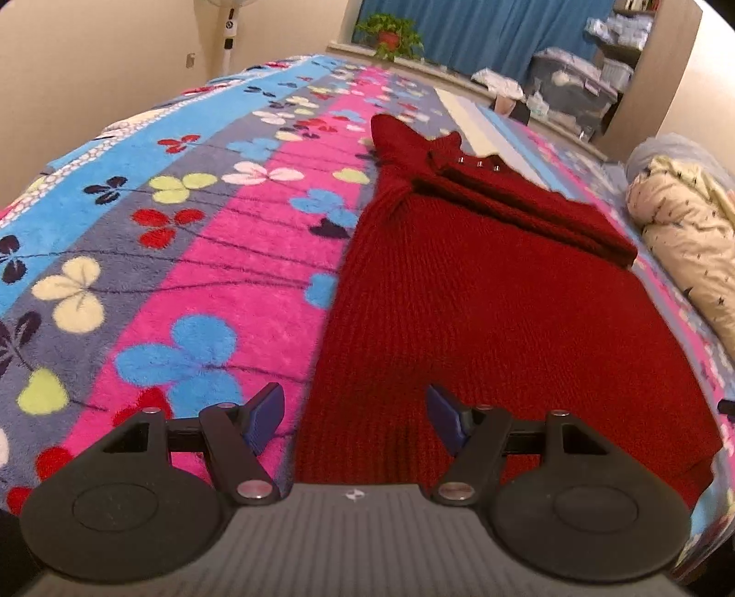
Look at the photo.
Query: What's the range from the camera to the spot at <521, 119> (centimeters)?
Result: 171.2 cm
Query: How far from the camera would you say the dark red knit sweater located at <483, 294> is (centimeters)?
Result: 27.4 cm
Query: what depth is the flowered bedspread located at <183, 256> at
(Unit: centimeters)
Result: 22.1 cm
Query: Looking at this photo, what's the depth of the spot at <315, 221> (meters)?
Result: 0.294 m
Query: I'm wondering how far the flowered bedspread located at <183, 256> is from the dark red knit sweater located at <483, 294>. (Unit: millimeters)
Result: 237 mm
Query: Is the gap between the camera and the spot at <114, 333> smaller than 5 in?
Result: Nope
